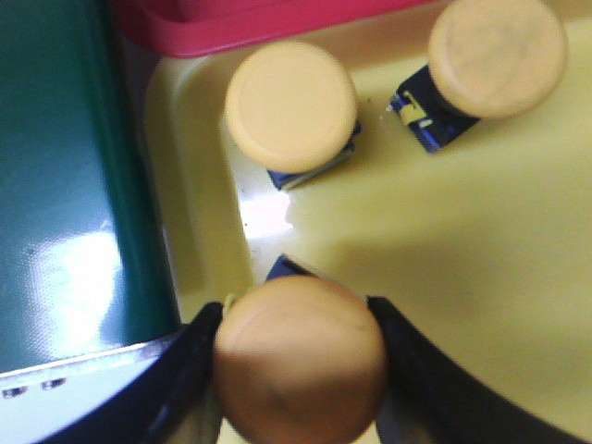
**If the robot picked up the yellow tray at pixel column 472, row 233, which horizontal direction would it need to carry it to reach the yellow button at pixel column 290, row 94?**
Left.

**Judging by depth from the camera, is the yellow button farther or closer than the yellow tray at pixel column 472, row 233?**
Closer.

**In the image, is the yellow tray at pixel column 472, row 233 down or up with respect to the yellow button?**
Down.

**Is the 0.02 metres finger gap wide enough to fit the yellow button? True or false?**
False.

